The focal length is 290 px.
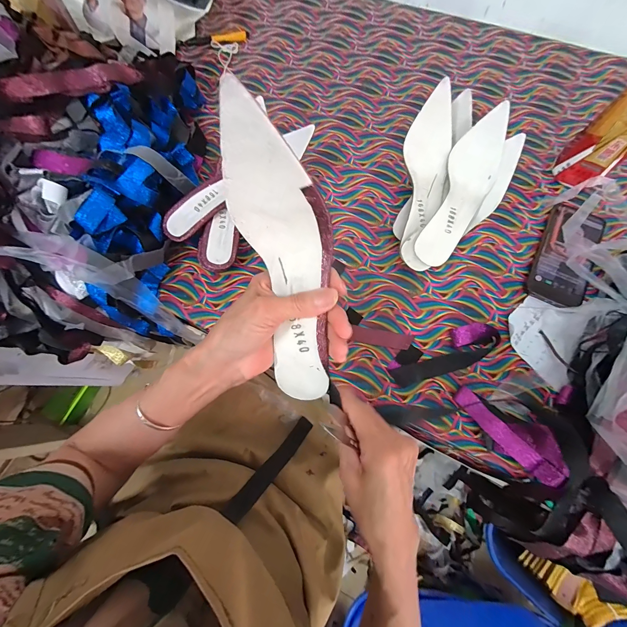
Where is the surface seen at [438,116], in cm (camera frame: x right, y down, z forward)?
(18.4, -29.0, 42.9)

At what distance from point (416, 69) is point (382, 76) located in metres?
0.068

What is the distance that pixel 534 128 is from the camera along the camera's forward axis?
0.509 m

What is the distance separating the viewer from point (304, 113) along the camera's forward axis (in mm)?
538

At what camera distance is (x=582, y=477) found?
0.325m

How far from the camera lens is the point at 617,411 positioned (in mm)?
320

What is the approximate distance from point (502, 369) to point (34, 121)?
0.703 meters

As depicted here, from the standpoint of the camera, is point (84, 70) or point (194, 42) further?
point (194, 42)

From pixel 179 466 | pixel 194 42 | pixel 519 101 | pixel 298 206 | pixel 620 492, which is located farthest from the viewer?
pixel 194 42

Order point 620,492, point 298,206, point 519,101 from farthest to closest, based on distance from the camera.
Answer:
point 519,101
point 620,492
point 298,206

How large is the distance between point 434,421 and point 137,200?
0.497 metres

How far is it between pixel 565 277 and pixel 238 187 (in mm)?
472

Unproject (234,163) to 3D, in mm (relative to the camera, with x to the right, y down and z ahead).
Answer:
(-57, -108, 209)

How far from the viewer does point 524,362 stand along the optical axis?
40.5cm

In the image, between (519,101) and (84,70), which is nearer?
(84,70)

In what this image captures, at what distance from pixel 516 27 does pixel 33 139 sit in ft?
2.835

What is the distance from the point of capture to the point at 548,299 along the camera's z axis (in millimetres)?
421

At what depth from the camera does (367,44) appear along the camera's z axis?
0.579m

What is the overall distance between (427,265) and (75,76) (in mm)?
579

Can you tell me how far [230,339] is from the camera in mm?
230

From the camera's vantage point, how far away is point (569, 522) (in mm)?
339

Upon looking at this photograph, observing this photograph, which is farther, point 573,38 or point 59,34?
point 573,38

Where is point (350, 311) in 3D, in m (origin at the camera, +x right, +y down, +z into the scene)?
(0.055, -0.003, 0.432)
